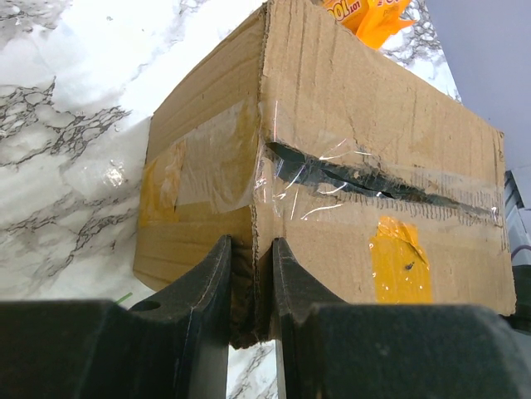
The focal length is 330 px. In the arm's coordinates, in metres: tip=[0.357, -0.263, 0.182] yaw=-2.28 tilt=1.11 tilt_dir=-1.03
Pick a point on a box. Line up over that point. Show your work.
Box: pixel (295, 136)
Where the gripper would land: (253, 244)
Error right in the picture ≈ 0.011 m
Error up in the picture ≈ 0.047 m
Picture right, in the arm's axes = (cos(yaw), sin(yaw)) = (cos(-2.28), sin(-2.28)) = (-0.651, -0.759)
Picture up, in the arm's axes = (-sin(yaw), cos(yaw)) = (0.759, -0.651)
Move = error right · picture right + error up · picture up = 0.011 · (-0.651, -0.759) + 0.047 · (0.759, -0.651) = (0.029, -0.039) m
New position = tip + move = (0.357, -0.263) + (0.029, -0.039) = (0.386, -0.302) m
Distance to move = √(0.029² + (-0.039)²) = 0.049 m
Lined up before moving (within 0.02 m)? 0.049 ≥ 0.02, so no
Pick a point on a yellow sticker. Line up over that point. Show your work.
Yellow sticker: pixel (401, 265)
Where the gripper would land: (253, 244)
Error right in the picture ≈ 0.090 m
Error up in the picture ≈ -0.013 m
Picture right, in the arm's axes = (cos(yaw), sin(yaw)) = (cos(-2.28), sin(-2.28)) = (-0.651, -0.759)
Picture up, in the arm's axes = (-sin(yaw), cos(yaw)) = (0.759, -0.651)
Move = error right · picture right + error up · picture up = 0.090 · (-0.651, -0.759) + (-0.013) · (0.759, -0.651) = (-0.068, -0.060) m
New position = tip + move = (0.357, -0.263) + (-0.068, -0.060) = (0.289, -0.323) m
Distance to move = √((-0.068)² + (-0.060)²) = 0.091 m
Lined up before moving (within 0.02 m)? 0.091 ≥ 0.02, so no
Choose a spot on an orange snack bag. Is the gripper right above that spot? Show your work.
Orange snack bag: pixel (373, 20)
Where the gripper would land: (253, 244)
Error right in the picture ≈ 0.221 m
Error up in the picture ≈ 0.267 m
Picture right, in the arm's axes = (cos(yaw), sin(yaw)) = (cos(-2.28), sin(-2.28)) = (-0.651, -0.759)
Picture up, in the arm's axes = (-sin(yaw), cos(yaw)) = (0.759, -0.651)
Move = error right · picture right + error up · picture up = 0.221 · (-0.651, -0.759) + 0.267 · (0.759, -0.651) = (0.059, -0.342) m
New position = tip + move = (0.357, -0.263) + (0.059, -0.342) = (0.416, -0.605) m
Distance to move = √(0.059² + (-0.342)²) = 0.347 m
Lined up (within 0.02 m)? 0.347 ≥ 0.02, so no
